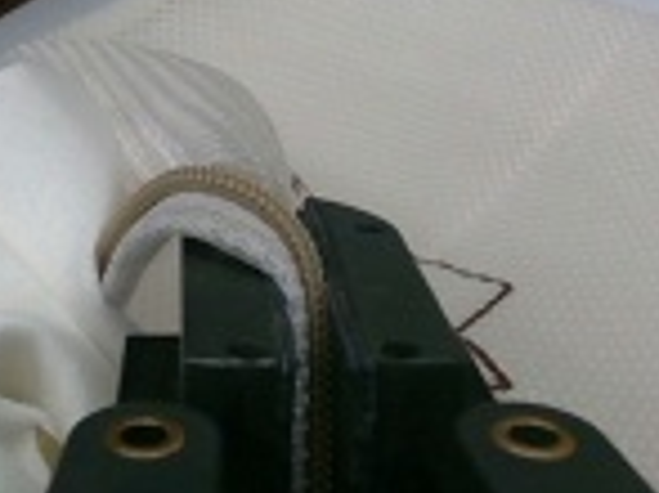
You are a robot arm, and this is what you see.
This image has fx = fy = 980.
The ribbed hem at (239, 208) vs point (526, 320): is the first one nearer the camera?
A. No B. Yes
Answer: B
Point (360, 329) vs point (656, 401): is the first one nearer the camera?
A. No B. Yes
Answer: B
Point (208, 324) vs point (602, 73): is the first one nearer the camera?
A. Yes B. No
Answer: A
Point (656, 315) vs point (455, 33): is the first one nearer the camera?
A. Yes B. No
Answer: A
Using depth, how far is point (656, 315) from the ribbed hem at (239, 208)?
A. 8 cm B. 16 cm C. 4 cm
Answer: B
How far are point (360, 329) and point (455, 33) from each other?
A. 25 cm B. 18 cm C. 13 cm
Answer: A
